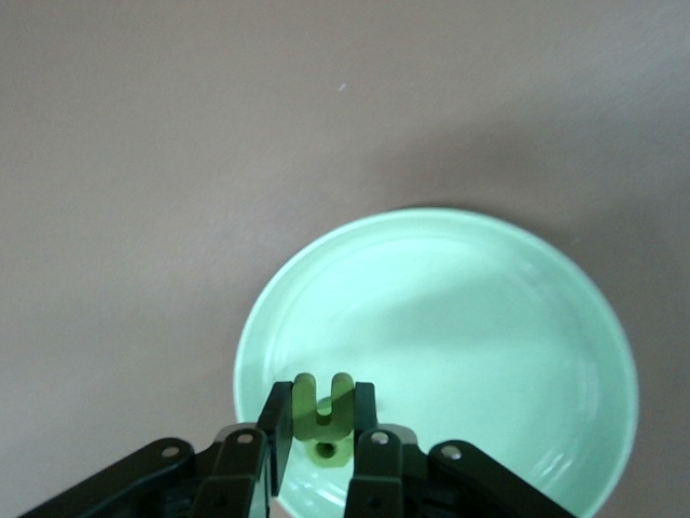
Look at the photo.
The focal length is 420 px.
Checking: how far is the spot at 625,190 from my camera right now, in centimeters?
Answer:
20.4 cm
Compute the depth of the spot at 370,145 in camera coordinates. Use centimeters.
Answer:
22.0 cm
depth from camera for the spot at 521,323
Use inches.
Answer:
8.6 in
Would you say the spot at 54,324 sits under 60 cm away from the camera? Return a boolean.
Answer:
true
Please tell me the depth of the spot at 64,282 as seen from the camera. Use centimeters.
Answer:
26.3 cm
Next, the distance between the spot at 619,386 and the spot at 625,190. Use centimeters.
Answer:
9.5 cm
